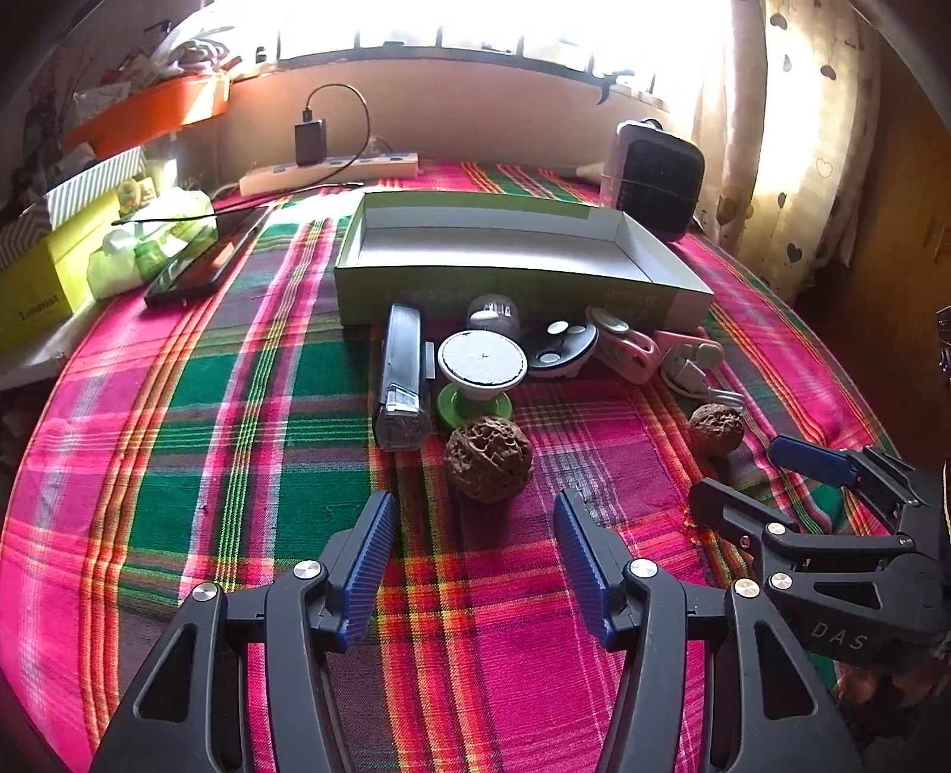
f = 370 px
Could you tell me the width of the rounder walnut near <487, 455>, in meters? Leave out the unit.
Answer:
0.029
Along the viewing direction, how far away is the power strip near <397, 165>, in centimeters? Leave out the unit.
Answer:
40.2
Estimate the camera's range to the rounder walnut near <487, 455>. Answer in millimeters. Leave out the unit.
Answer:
120
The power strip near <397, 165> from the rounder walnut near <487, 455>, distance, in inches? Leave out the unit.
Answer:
17.7
